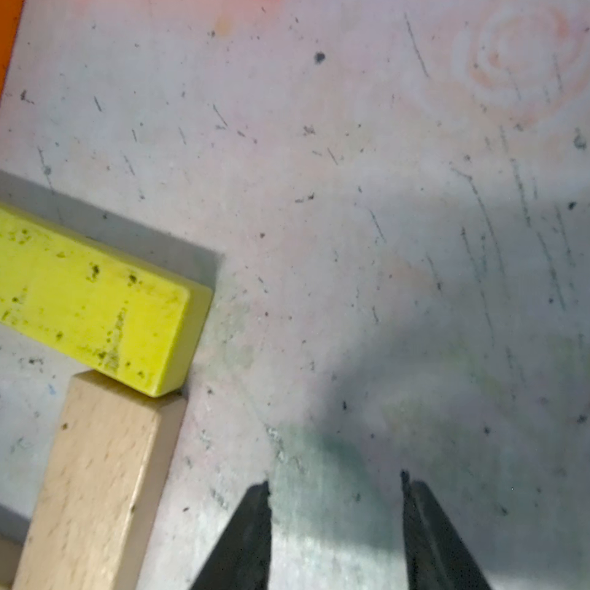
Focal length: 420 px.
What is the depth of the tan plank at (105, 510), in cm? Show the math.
Real size ≈ 3.3 cm
Edges: (40, 492), (152, 523)
Size in the image = √((152 − 40)² + (523 − 492)²) = 116 px
Distance from the camera = focal length × real size / size in the image = 420 × 3.3 / 116 = 11.9 cm
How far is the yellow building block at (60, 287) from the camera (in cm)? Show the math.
Real size ≈ 3.0 cm
Edges: (39, 340), (82, 237)
Size in the image = √((82 − 39)² + (340 − 237)²) = 112 px
Distance from the camera = focal length × real size / size in the image = 420 × 3.0 / 112 = 11.2 cm
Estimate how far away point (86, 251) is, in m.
0.118
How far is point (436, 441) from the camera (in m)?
0.110
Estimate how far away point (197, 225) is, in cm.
12.7
